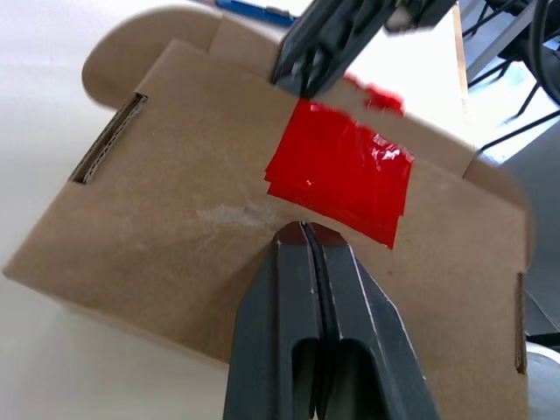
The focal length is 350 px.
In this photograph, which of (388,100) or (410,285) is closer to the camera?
(410,285)

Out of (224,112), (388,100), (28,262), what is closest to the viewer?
(28,262)

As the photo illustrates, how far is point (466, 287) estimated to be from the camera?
0.111 metres

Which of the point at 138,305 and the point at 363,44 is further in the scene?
the point at 363,44

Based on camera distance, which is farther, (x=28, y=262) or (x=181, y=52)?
(x=181, y=52)

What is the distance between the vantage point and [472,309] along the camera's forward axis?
10.8 cm

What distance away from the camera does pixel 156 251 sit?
0.090 meters

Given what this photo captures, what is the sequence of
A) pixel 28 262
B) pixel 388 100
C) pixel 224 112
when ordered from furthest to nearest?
pixel 388 100
pixel 224 112
pixel 28 262

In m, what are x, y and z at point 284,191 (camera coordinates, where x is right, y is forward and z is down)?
(0.001, 0.106, -0.006)

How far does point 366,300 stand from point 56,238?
0.244 ft

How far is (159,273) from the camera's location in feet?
0.290

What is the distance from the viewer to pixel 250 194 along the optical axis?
0.102 meters

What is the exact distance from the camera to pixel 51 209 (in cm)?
8.7

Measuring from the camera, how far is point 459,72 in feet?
1.060

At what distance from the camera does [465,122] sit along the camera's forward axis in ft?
0.939

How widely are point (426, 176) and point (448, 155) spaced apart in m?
0.023

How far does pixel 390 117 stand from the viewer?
0.145 meters

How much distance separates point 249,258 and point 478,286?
0.077 meters

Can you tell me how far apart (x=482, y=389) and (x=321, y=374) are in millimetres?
68

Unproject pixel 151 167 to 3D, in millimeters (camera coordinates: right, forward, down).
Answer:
(-37, 99, -13)

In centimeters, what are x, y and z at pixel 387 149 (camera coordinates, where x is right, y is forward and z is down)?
(3.9, 12.6, -2.3)

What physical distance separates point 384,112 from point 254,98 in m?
0.061

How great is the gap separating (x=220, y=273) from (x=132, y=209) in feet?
0.096
